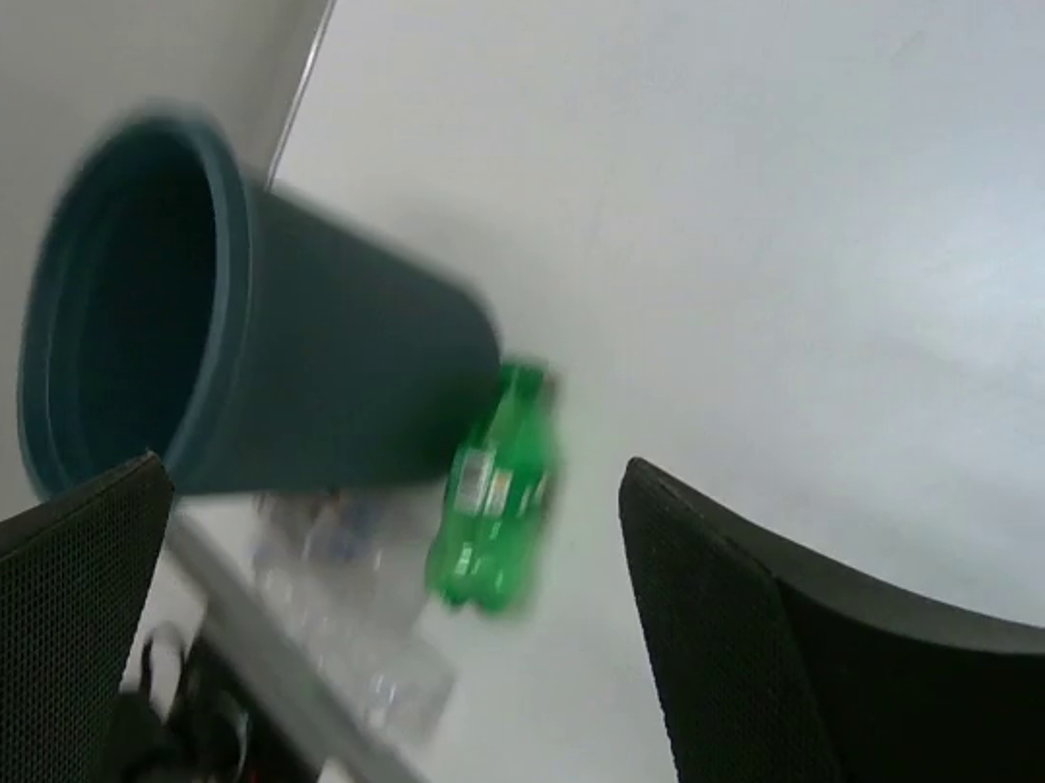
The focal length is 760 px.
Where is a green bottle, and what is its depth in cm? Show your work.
Position in the image: (483, 555)
Opposite edges: (471, 602), (528, 362)
Size in the image = sqrt((528 - 471)^2 + (602 - 362)^2) = 247 px
True size: about 15.5 cm
Distance from the camera = focal length * true size / size in the image = 760 * 15.5 / 247 = 47.7 cm
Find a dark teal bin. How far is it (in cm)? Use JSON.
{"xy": [216, 328], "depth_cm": 32.1}
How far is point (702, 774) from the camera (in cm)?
10.4
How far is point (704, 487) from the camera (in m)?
0.419
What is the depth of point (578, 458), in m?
0.475
